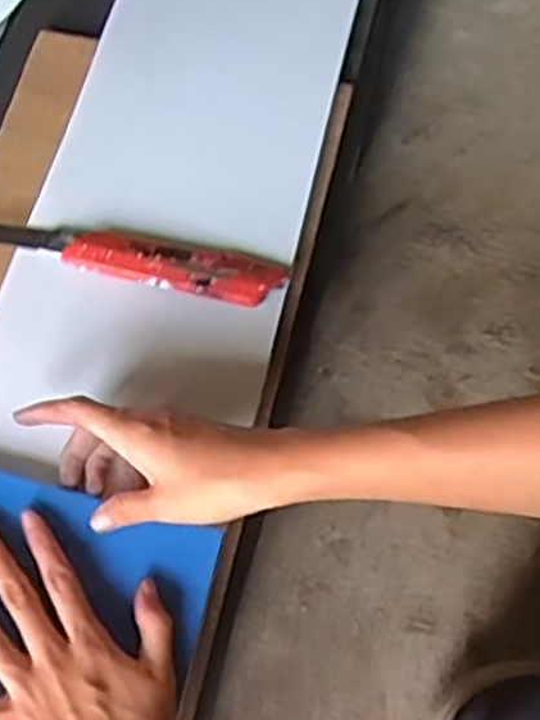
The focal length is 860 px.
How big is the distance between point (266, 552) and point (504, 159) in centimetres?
36.4

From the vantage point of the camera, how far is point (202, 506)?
1.361 ft

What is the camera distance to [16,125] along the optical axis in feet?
1.942

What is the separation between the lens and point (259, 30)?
0.905 meters

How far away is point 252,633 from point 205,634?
0.097 m

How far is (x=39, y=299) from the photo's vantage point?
0.515 metres

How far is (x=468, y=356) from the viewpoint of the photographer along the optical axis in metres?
0.643

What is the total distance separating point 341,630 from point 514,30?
518 millimetres

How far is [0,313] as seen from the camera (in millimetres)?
510

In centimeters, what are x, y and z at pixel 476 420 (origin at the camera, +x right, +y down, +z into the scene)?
(8.7, 2.8, 38.8)

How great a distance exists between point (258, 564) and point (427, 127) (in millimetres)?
378

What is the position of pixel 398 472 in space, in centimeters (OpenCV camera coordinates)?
(5.6, 5.2, 39.6)

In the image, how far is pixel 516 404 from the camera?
38.7 centimetres

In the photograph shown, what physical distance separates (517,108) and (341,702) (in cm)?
48.3

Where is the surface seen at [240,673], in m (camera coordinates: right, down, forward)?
(-0.019, 0.199, 0.533)

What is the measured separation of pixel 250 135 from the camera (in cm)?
90.9

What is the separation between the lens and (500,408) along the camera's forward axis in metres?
0.388

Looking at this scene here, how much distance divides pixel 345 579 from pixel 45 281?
0.888 feet
